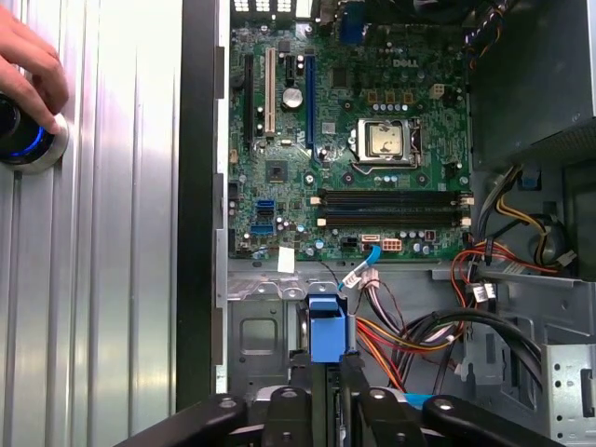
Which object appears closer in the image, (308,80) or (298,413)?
(298,413)

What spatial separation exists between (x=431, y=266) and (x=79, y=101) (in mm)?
404

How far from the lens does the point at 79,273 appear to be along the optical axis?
14.54 inches

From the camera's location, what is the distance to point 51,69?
32.9 cm

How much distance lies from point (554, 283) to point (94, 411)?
1.379 ft

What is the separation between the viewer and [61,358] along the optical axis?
1.189ft

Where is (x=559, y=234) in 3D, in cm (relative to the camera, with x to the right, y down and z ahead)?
(27.4, 0.6, 38.2)

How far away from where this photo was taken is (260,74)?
0.37m

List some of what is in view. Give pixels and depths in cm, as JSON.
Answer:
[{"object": "motherboard", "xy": [354, 140], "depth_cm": 37.0}]

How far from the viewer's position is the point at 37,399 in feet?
1.18

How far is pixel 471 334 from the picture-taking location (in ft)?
1.06

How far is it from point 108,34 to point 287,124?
0.709 feet

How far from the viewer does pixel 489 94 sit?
35.7 centimetres

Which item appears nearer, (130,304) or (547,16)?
(547,16)

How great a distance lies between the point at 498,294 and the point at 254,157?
0.854 ft

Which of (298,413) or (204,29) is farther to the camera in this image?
(204,29)

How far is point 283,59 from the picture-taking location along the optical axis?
371 millimetres

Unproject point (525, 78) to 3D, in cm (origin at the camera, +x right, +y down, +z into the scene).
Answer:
(18.9, -12.4, 30.2)
